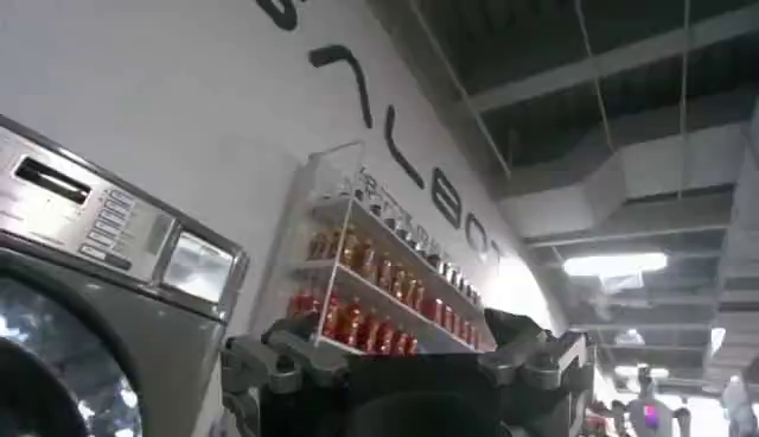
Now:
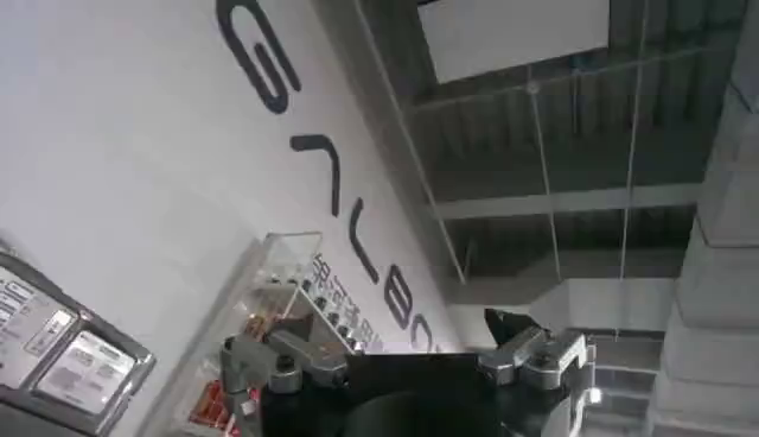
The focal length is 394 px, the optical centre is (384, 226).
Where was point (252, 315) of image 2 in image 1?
[314, 233]
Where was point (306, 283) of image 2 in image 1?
[358, 192]
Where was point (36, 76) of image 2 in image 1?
[53, 34]
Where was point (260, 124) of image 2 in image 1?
[274, 44]
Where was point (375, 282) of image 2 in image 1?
[421, 187]
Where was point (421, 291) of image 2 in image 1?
[468, 190]
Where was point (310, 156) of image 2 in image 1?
[331, 70]
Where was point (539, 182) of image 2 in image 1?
[577, 45]
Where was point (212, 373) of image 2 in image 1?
[292, 289]
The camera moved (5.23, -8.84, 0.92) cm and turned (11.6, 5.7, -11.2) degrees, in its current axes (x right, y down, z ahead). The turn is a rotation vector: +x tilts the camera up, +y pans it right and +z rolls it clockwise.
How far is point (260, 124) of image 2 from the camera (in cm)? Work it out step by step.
Same point in image 1: (274, 44)
Lens distortion: small
Corrected for the turn = (274, 44) rotated by (-11.6, -5.7, 11.2) degrees = (269, 109)
Disparity in y = 109 - 124 = -15 px
Pixels from centre = 109 - 226 = -117 px
Depth = (focal length * move down - pixels from centre * move ahead) / disparity = (394 * (-8.84) - (-117) * 0.92) / (-15) = (-3482.96 - (-107.64)) / (-15) = -3375.32 / (-15) = 225.0 cm
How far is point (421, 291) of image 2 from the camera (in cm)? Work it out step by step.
Same point in image 1: (468, 190)
Lens distortion: small
Corrected for the turn = (468, 190) rotated by (-11.6, -5.7, 11.2) degrees = (426, 283)
Disparity in y = 283 - 291 = -8 px, too small to triangulate
Estimated depth ≈ 434.4 cm
